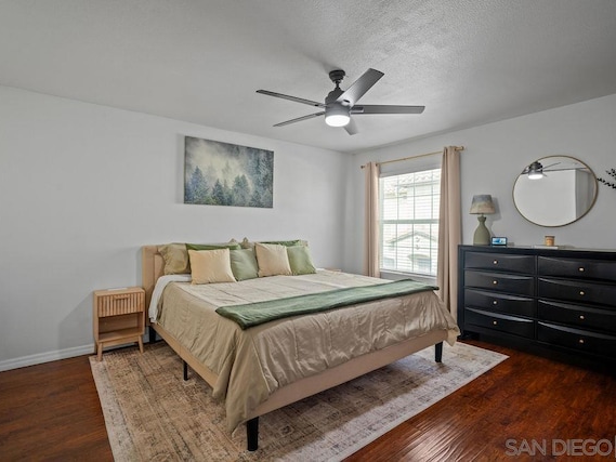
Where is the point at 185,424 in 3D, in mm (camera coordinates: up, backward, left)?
(-1252, -2182, 786)

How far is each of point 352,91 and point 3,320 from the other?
3645 millimetres

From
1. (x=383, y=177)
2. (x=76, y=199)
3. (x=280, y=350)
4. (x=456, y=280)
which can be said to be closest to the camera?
(x=280, y=350)

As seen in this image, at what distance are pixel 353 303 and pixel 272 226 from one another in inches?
100.0

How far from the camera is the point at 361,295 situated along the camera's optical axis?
2.68 meters

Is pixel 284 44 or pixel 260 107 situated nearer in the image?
pixel 284 44

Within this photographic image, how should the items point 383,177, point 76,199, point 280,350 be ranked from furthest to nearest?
point 383,177 → point 76,199 → point 280,350

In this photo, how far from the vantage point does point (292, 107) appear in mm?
3508

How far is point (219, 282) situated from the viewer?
355 cm

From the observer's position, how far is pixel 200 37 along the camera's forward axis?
2253 mm

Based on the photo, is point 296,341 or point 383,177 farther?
point 383,177

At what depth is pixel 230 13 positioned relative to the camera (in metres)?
1.99

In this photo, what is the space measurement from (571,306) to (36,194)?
16.7 ft

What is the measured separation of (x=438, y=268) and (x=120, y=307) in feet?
12.2

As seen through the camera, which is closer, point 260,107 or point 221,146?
point 260,107

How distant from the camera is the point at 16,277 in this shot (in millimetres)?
3186

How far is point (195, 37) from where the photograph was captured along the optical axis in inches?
88.8

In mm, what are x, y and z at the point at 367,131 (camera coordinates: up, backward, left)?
(1294, -4287, -779)

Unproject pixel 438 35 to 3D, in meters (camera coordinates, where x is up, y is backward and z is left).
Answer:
(1.28, -2.14, -0.86)

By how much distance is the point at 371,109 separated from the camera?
8.56 ft

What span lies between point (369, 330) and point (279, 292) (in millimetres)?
936

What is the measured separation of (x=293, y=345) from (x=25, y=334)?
2792 mm

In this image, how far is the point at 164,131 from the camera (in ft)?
12.9
